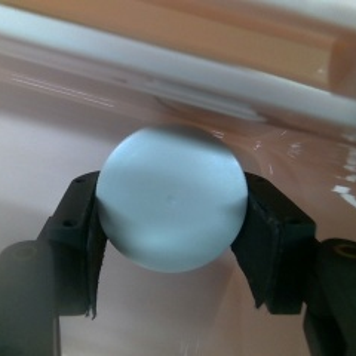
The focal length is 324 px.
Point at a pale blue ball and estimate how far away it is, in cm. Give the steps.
Pixel: (169, 199)
Edge pixels: (97, 185), (243, 217)
Span in pixels = √((243 - 97)² + (217 - 185)²) = 149 px
Physical span ≈ 4.0 cm
Distance from the camera = focal length · physical span / span in pixels = 324 · 4.0 / 149 = 8.7 cm
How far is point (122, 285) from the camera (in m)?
0.179
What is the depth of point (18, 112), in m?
0.165
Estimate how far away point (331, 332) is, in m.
0.065
